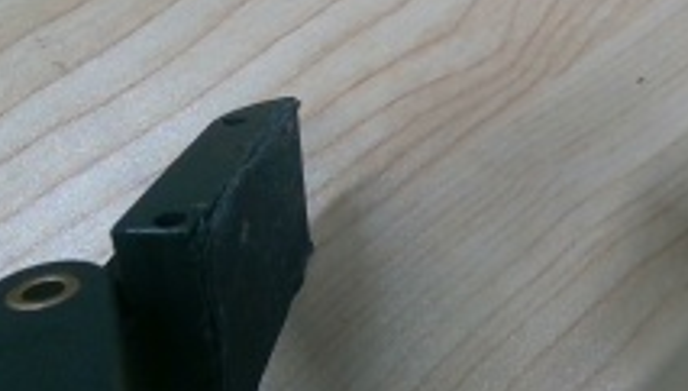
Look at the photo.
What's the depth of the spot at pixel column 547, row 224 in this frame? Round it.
It's roughly 10 centimeters from the lens.
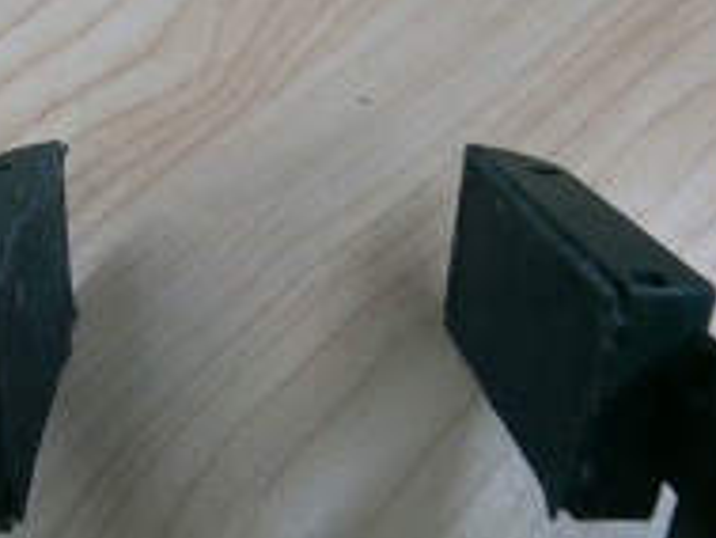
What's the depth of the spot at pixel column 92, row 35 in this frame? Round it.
It's roughly 12 centimeters from the lens.
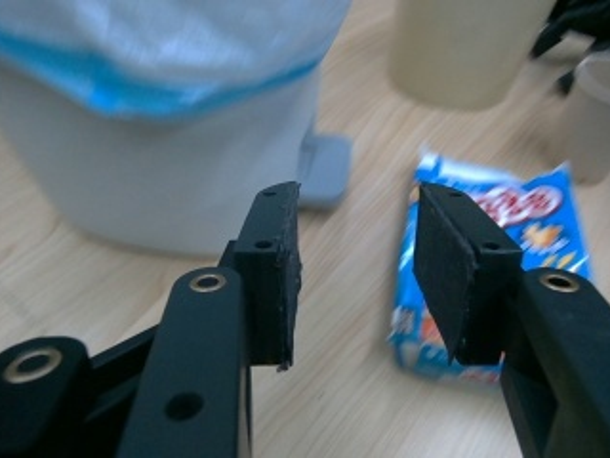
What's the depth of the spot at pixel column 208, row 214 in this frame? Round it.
It's roughly 25 centimeters from the lens.
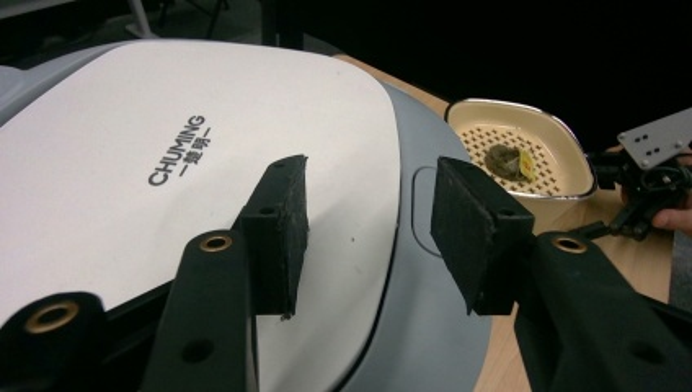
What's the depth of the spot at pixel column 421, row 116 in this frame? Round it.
It's roughly 16 centimeters from the lens.
